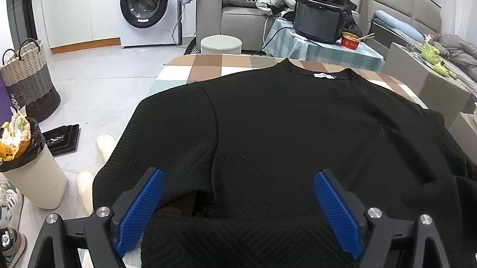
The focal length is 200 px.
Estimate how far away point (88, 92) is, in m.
1.185
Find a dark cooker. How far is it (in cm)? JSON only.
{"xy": [317, 18], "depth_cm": 96.1}
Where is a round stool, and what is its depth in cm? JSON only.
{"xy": [221, 44], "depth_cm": 138.6}
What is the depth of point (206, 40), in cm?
145.0
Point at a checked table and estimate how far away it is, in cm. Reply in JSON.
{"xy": [210, 64], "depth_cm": 42.4}
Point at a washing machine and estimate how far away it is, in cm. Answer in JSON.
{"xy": [147, 1], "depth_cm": 161.8}
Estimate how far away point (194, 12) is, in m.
1.753
